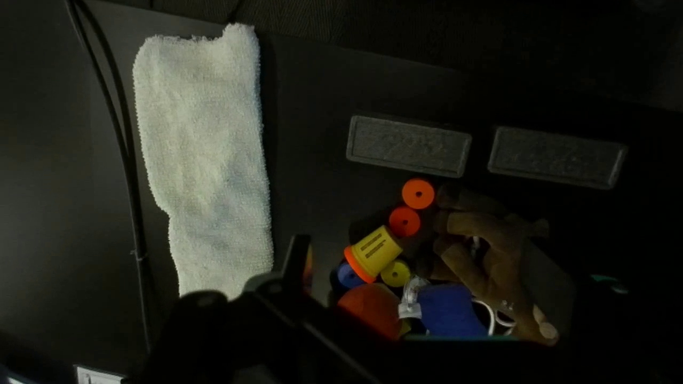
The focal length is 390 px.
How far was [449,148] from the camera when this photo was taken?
387mm

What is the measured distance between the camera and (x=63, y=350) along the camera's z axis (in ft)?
2.046

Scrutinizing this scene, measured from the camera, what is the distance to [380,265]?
0.461 m

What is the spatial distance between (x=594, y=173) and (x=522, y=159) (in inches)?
2.63

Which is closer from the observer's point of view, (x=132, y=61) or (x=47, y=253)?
(x=132, y=61)

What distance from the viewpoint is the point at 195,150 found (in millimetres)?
464

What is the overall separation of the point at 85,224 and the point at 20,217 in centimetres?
9.9

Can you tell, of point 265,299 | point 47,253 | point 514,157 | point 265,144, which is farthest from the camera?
point 47,253

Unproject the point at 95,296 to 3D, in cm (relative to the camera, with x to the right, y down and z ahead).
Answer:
(-36.5, 15.0, 57.7)

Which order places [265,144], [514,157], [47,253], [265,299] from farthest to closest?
[47,253], [265,144], [514,157], [265,299]

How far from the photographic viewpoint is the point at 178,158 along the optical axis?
472 mm

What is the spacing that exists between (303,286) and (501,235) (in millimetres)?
299

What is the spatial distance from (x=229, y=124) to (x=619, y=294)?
1.323ft

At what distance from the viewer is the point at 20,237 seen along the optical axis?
560 millimetres

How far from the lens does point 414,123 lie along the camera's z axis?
38.8 cm

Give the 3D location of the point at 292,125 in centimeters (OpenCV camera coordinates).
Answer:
(-5.8, -7.9, 44.4)

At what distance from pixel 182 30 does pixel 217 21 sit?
0.132ft

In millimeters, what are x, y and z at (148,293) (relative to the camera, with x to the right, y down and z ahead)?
(-280, 143, 563)

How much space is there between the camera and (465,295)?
1.393 feet

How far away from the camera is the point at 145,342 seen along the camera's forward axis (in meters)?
0.591

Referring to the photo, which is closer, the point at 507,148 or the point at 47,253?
the point at 507,148

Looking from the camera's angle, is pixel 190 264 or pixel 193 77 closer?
pixel 193 77

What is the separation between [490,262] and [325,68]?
0.861ft
